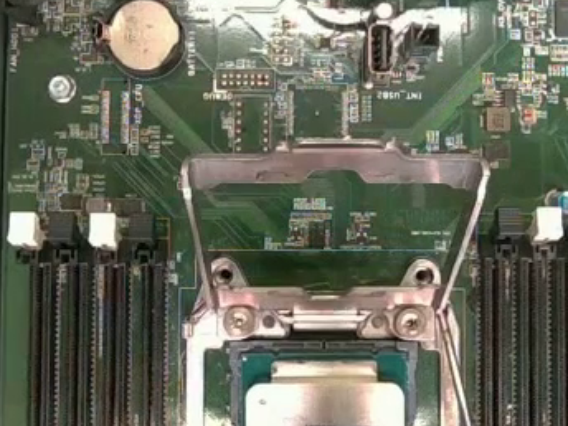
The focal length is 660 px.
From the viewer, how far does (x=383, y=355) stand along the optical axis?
177 millimetres

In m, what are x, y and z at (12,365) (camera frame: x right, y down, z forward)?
(-0.075, 0.042, 0.182)

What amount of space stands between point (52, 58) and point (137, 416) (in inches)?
4.06

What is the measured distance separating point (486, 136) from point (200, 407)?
0.360ft

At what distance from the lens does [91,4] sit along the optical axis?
187 mm

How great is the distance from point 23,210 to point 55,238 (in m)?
0.023

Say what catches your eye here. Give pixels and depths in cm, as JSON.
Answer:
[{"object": "cpu", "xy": [288, 407], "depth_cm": 17.3}]

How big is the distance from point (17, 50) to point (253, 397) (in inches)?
4.61

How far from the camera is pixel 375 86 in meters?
0.185

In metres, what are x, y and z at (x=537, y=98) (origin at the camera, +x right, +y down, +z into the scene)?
(0.073, -0.033, 0.185)

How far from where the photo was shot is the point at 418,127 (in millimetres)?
185

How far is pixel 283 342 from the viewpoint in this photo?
0.178 metres

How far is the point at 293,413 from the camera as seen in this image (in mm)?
173

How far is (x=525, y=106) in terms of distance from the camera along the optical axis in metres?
0.184

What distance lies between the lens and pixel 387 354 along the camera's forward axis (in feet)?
0.581
